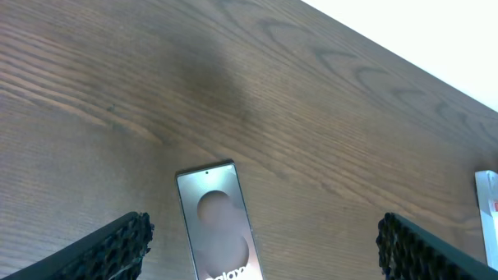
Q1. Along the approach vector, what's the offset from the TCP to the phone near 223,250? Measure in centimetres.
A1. Approx. 15.4 cm

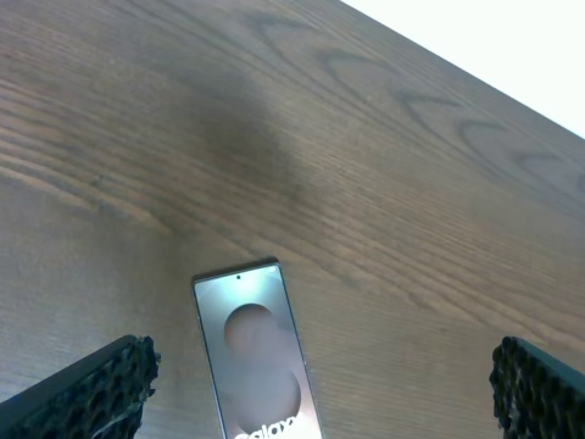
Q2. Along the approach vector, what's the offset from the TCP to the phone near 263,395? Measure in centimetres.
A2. Approx. 15.2 cm

